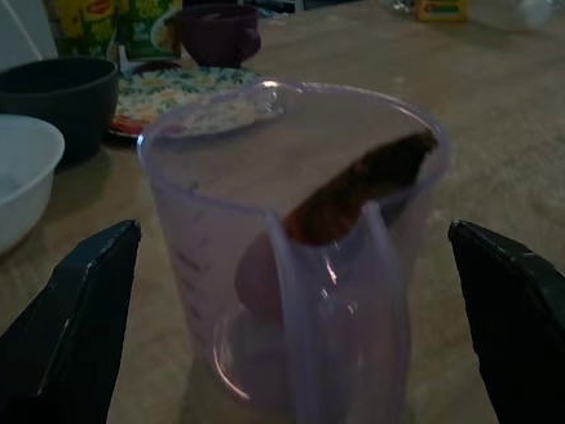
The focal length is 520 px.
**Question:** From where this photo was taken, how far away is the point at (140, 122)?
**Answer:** 43.2 centimetres

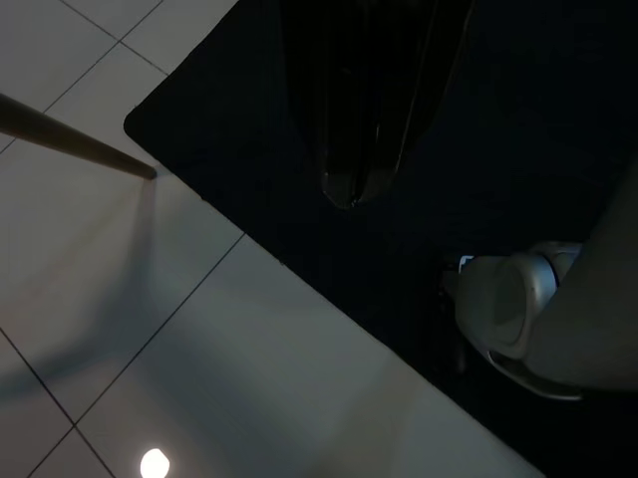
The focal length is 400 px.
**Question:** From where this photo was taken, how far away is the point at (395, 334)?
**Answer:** 61.0 centimetres

